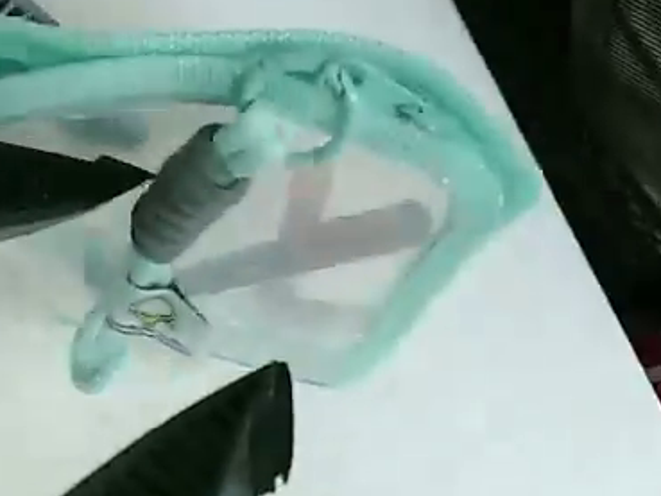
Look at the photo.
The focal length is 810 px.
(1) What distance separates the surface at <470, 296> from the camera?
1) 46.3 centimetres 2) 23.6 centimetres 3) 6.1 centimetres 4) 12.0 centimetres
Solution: 1
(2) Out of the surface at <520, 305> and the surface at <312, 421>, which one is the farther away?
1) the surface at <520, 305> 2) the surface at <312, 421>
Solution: 1
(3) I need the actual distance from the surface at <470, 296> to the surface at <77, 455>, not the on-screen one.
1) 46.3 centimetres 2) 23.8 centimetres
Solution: 2
